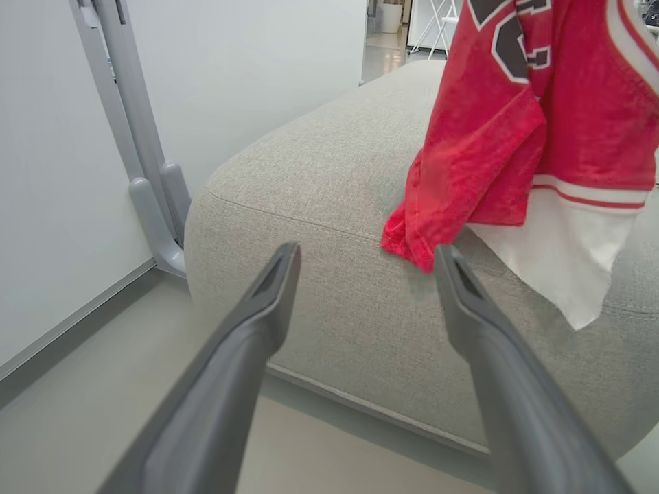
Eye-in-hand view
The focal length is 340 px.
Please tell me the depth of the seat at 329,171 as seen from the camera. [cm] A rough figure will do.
I'd say 39 centimeters.
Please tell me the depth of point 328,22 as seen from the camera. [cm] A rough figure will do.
I'd say 102 centimeters.
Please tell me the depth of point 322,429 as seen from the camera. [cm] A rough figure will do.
I'd say 46 centimeters.
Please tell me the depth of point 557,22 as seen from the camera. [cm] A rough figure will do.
I'd say 19 centimeters.
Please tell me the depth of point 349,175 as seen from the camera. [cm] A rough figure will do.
I'd say 39 centimeters.
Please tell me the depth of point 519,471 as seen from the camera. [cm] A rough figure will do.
I'd say 6 centimeters.
